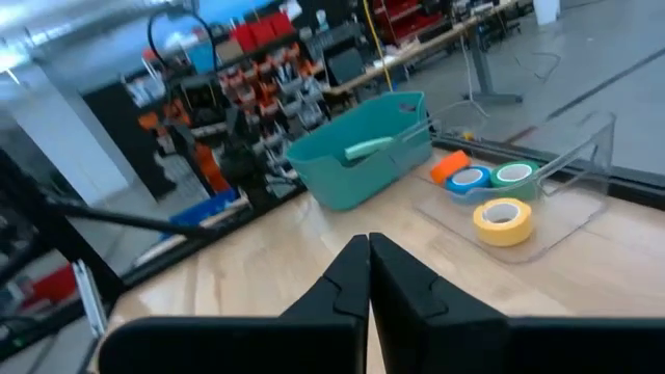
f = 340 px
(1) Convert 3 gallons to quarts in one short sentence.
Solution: Three gallons is equal to 12 quarts.
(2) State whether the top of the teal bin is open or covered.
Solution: Open
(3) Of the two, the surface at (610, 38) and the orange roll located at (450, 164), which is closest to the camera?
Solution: I'd say the orange roll located at (450, 164).
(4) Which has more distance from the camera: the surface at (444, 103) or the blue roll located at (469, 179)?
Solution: The surface at (444, 103) lies farther out.
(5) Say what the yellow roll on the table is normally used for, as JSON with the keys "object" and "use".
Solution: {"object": "yellow roll of tape", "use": "sticking, sealing or marking things"}
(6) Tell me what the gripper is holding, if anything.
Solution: Nothing
